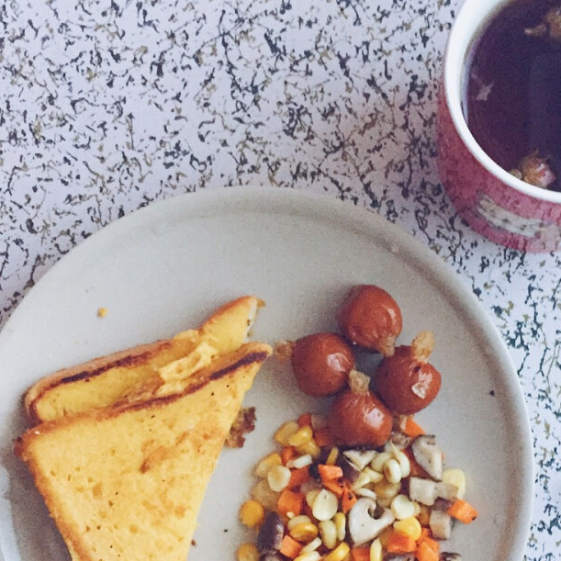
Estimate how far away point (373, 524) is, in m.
0.47
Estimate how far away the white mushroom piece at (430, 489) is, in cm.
46.6
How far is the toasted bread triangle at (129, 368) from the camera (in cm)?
45.8
